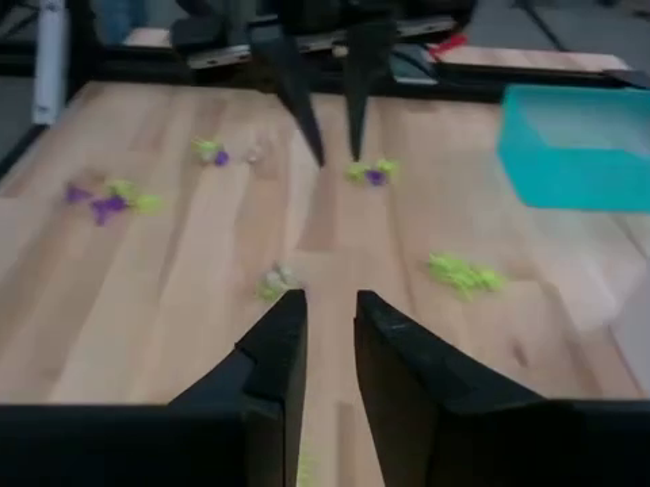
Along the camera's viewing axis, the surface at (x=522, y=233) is 0.401m out.
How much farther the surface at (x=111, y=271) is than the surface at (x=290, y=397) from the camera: 0.267m.
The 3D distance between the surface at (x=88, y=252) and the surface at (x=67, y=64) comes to 0.301m.
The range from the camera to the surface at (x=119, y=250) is 0.347m.
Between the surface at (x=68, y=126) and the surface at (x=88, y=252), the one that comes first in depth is the surface at (x=88, y=252).
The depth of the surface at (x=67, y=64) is 0.506m.
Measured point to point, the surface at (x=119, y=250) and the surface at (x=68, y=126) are 0.218m apart.
